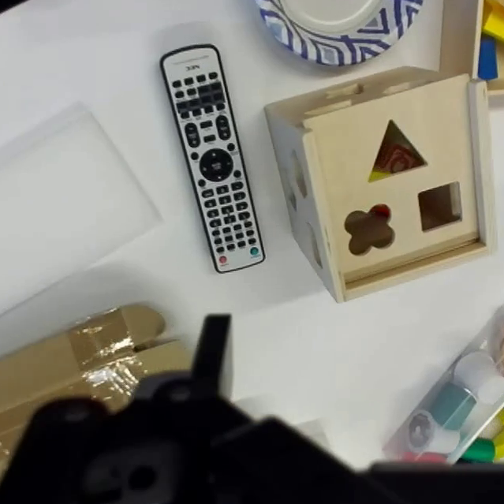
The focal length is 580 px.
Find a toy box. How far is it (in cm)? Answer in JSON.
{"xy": [379, 137], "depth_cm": 42.3}
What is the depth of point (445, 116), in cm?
42.6
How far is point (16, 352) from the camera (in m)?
0.528
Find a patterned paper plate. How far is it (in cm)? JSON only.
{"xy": [337, 23], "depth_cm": 50.8}
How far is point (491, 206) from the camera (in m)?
0.454
